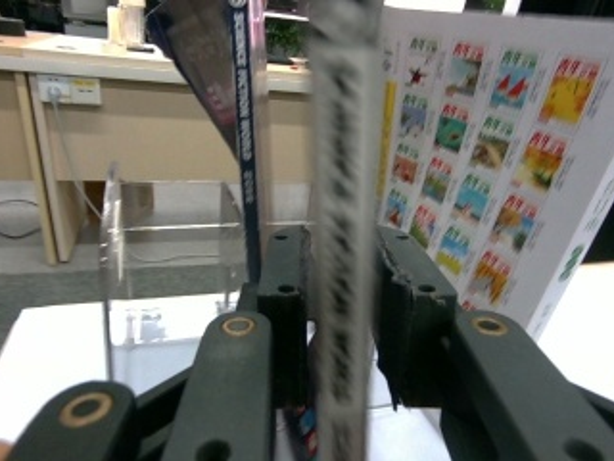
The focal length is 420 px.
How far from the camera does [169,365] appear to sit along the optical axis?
31.9 cm

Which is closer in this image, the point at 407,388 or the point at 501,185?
the point at 407,388

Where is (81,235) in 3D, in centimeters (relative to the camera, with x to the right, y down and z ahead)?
(-95.4, 2.0, 174.5)

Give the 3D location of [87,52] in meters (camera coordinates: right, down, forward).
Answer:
(-0.701, -0.566, 1.313)

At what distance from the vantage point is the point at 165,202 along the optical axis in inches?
13.08

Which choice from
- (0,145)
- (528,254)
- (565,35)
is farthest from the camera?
(0,145)

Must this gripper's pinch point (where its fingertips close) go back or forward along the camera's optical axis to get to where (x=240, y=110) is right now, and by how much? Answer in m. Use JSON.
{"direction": "forward", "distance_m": 0.029}

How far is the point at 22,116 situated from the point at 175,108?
1.515 feet

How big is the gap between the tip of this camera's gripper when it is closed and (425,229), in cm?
20.4

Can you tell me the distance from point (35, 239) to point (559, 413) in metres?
1.98

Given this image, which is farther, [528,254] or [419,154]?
[419,154]

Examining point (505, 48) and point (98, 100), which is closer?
point (505, 48)

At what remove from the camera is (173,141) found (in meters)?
1.46

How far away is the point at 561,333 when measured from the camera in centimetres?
42.1

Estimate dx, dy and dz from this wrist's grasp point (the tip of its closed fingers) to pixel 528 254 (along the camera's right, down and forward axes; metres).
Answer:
(0.112, 0.005, 0.113)

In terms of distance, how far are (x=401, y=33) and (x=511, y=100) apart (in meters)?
0.09

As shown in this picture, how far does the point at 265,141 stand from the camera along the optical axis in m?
0.16

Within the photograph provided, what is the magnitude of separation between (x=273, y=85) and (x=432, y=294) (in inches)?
57.91

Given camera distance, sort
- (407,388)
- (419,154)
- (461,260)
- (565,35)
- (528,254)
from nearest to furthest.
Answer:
1. (407,388)
2. (565,35)
3. (528,254)
4. (461,260)
5. (419,154)

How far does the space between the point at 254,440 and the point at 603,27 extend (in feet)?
0.75

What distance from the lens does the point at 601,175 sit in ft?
0.63

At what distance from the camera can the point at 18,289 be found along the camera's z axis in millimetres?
1381

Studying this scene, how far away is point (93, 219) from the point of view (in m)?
1.81

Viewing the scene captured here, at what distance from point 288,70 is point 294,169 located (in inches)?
14.59

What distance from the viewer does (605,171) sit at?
0.621 ft

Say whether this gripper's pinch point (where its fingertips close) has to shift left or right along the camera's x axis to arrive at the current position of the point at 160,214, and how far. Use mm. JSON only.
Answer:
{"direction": "left", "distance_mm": 128}

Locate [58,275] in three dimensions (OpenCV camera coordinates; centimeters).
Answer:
(-89.3, 16.2, 148.0)
